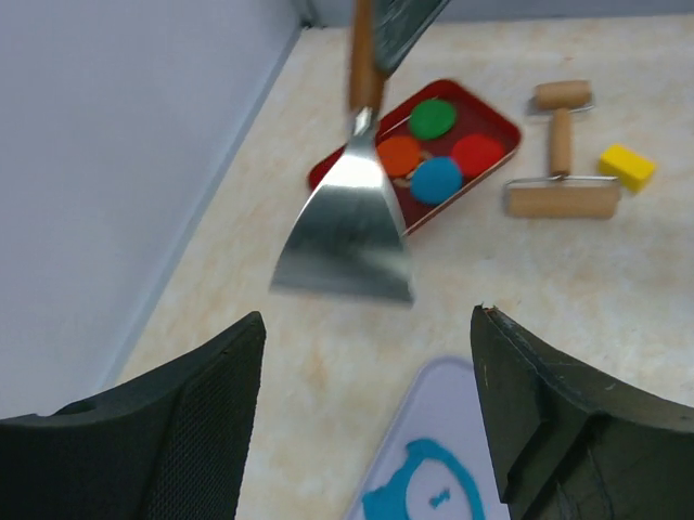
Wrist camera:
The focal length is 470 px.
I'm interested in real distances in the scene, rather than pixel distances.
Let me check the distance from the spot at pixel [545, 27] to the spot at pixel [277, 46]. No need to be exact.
Straight line: 0.42 meters.
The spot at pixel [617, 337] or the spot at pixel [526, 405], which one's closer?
The spot at pixel [526, 405] is closer.
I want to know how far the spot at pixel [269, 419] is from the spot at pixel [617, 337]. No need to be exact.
~0.35 meters
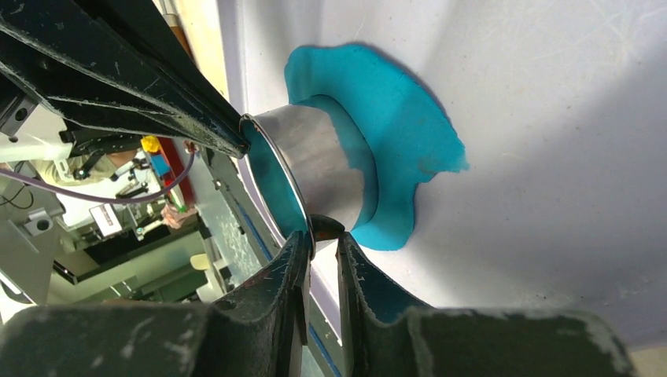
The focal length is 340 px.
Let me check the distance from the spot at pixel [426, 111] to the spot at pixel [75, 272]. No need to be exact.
Straight line: 4.90 meters.
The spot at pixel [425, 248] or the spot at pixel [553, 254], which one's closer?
The spot at pixel [553, 254] is closer.
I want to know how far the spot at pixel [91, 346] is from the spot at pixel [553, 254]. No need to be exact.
~0.10 meters
